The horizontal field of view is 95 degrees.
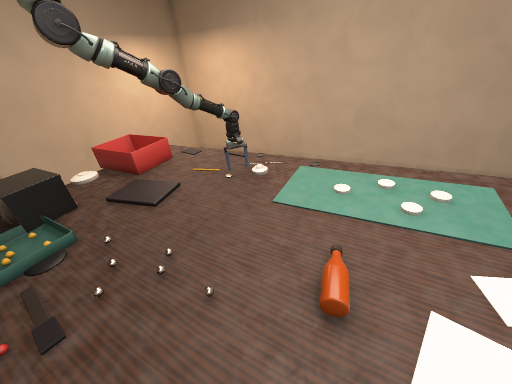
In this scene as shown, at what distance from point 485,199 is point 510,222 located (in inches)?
4.91

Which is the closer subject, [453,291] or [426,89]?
[453,291]

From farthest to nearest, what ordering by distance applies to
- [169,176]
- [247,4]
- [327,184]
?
[247,4], [169,176], [327,184]

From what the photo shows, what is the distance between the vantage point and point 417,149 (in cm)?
250.5

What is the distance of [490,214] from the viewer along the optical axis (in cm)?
71.8

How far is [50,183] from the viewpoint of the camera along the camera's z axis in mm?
917

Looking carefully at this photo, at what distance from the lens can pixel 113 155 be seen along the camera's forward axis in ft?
4.188

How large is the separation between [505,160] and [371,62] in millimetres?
1575

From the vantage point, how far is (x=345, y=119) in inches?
106.02

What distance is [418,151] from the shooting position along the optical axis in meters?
2.510

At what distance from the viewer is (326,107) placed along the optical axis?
272.5cm

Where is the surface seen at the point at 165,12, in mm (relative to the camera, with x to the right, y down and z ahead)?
(-1155, -2292, 2974)

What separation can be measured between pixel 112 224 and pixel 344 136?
102.92 inches

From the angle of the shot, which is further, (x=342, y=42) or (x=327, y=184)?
(x=342, y=42)

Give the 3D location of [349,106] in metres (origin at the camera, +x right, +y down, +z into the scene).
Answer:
(1.047, -0.957, 2.607)

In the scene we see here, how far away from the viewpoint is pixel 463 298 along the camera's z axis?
0.508 meters

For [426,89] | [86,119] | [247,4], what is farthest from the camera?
[247,4]

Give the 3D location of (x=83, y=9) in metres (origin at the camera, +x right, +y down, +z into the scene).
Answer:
(-1.640, -1.735, 2.215)

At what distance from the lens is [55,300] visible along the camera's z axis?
0.608 metres

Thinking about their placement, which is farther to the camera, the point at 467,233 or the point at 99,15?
the point at 99,15

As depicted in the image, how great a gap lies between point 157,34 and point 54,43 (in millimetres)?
2909

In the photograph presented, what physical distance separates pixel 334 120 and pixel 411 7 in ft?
3.715

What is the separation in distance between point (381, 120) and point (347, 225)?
2255mm
